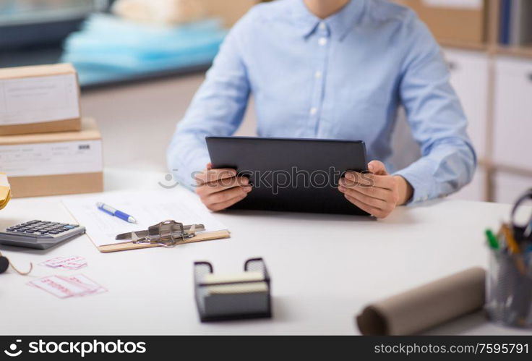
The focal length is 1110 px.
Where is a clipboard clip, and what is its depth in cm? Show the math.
Location: (162, 234)
Edges: (116, 239), (204, 228)
Size in pixels = sqrt((204 - 116)**2 + (239 - 228)**2) = 89 px
Real size ~ 15.6 cm
Distance = focal length * real size / size in pixels = 1110 * 15.6 / 89 = 194.6 cm
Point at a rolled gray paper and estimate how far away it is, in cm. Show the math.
Location: (426, 304)
Edges: (359, 328), (483, 284)
Size in pixels = sqrt((483 - 359)**2 + (328 - 284)**2) = 132 px
Real size ~ 19.2 cm
Distance = focal length * real size / size in pixels = 1110 * 19.2 / 132 = 161.5 cm
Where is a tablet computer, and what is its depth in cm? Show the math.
Location: (291, 171)
Edges: (210, 160), (365, 170)
Size in pixels = sqrt((365 - 210)**2 + (170 - 160)**2) = 155 px
Real size ~ 27.8 cm
Distance = focal length * real size / size in pixels = 1110 * 27.8 / 155 = 199.1 cm
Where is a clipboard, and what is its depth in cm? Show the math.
Location: (149, 246)
Edges: (97, 249), (229, 234)
Size in pixels = sqrt((229 - 97)**2 + (249 - 234)**2) = 133 px
Real size ~ 22.9 cm
Distance = focal length * real size / size in pixels = 1110 * 22.9 / 133 = 191.1 cm
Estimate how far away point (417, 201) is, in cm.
213.2
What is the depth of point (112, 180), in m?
2.317
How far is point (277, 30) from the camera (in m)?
2.479
